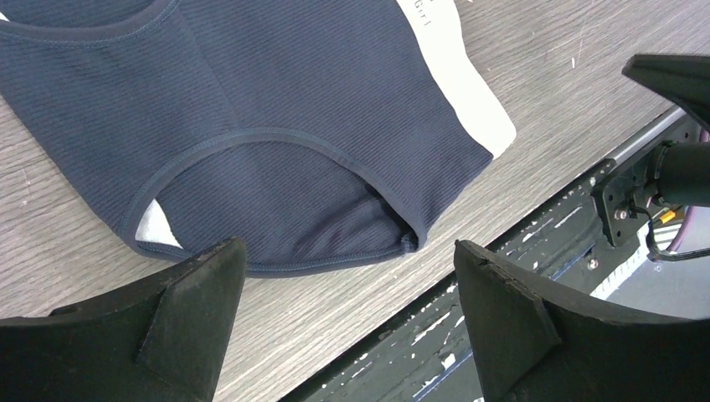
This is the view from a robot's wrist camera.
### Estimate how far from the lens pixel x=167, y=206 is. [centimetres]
About 18.5 centimetres.

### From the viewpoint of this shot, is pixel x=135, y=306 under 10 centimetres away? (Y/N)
Y.

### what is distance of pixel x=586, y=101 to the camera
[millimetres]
About 322 millimetres.

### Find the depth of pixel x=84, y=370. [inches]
About 2.4 inches.

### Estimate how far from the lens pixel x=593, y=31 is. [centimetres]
About 31.6 centimetres.

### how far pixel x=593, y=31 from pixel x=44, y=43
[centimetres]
About 38.9 centimetres.

